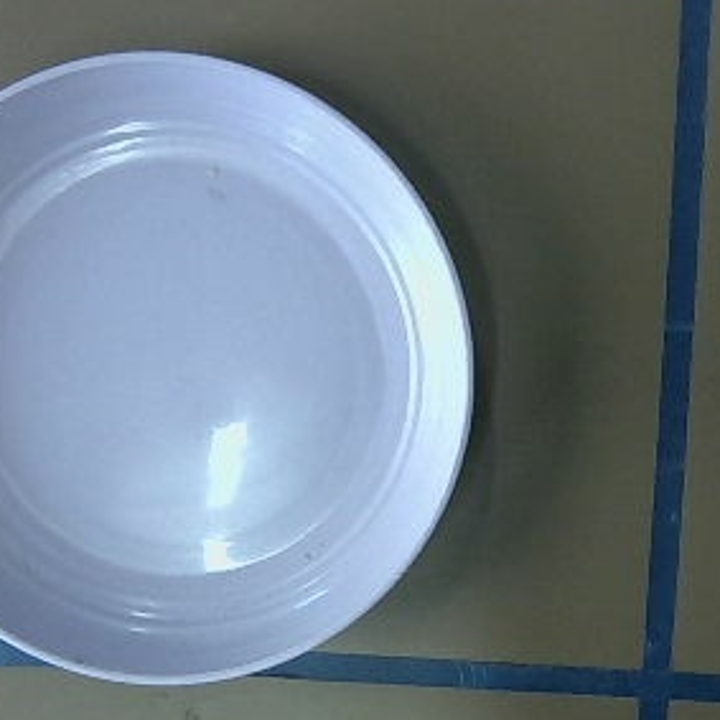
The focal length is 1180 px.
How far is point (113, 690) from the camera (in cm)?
41.0
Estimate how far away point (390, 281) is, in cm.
39.0
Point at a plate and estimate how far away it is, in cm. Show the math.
Position in the image: (159, 352)
Edges: (157, 54), (157, 680)
Span in pixels = 680 - 54 = 626 px
True span ≈ 20.0 cm
Distance = focal length × true span / span in pixels = 1180 × 20.0 / 626 = 37.7 cm
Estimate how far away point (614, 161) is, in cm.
39.2
